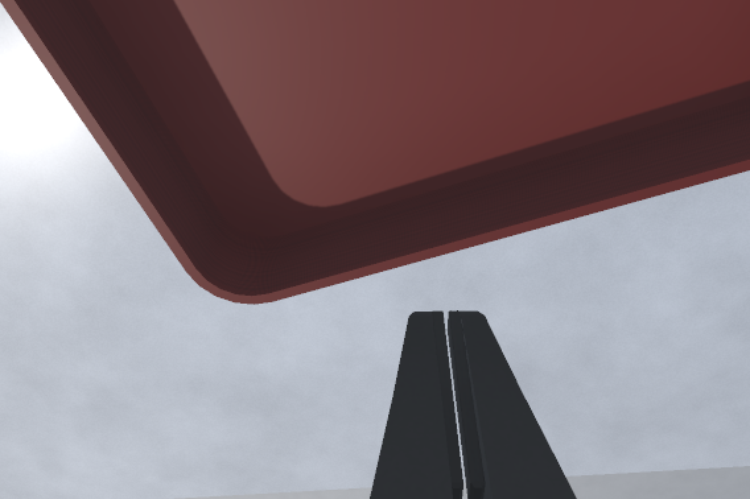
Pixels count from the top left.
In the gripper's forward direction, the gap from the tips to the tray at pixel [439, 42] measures 132 millimeters.
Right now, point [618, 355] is 218 millimeters from the gripper tips.
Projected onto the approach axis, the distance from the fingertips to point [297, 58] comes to 134 millimeters.
